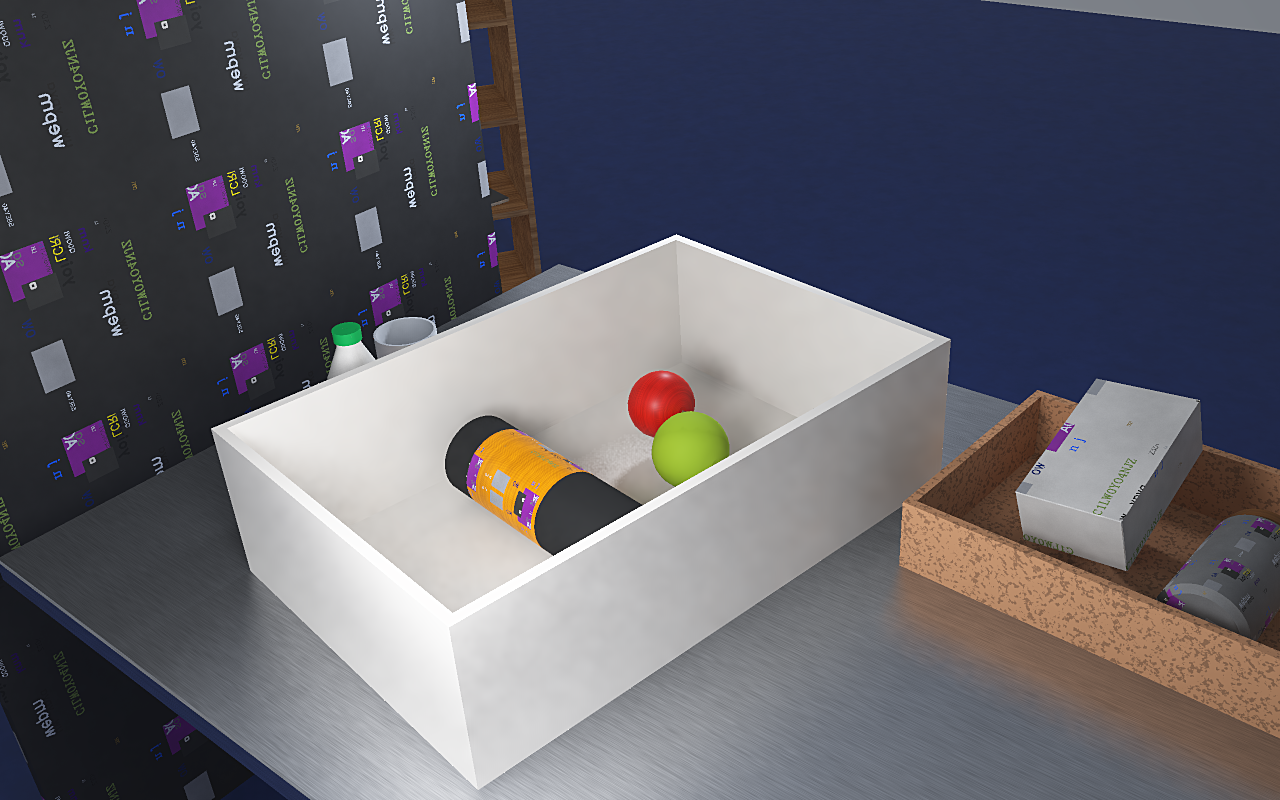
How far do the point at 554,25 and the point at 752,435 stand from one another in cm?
462.5

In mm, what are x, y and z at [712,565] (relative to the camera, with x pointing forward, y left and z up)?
(1108, -64, -146)

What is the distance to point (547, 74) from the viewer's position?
5.01 meters

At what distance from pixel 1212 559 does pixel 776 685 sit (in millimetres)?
386

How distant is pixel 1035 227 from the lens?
135.50 inches

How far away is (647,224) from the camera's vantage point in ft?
11.89

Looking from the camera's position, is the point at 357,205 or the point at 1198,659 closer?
the point at 1198,659

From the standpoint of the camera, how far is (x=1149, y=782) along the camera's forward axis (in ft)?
3.17

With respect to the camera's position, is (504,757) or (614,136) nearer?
(504,757)

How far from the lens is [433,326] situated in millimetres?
1518

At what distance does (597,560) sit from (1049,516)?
422mm

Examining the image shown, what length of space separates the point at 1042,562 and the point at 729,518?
10.80 inches

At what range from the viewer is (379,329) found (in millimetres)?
1523

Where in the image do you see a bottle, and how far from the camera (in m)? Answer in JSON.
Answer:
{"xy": [531, 485], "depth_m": 1.222}

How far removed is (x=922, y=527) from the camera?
1171 millimetres

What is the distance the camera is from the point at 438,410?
1.34m

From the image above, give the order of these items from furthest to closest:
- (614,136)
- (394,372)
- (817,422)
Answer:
(614,136), (394,372), (817,422)

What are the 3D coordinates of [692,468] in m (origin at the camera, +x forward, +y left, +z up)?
(1.290, -0.054, -0.071)
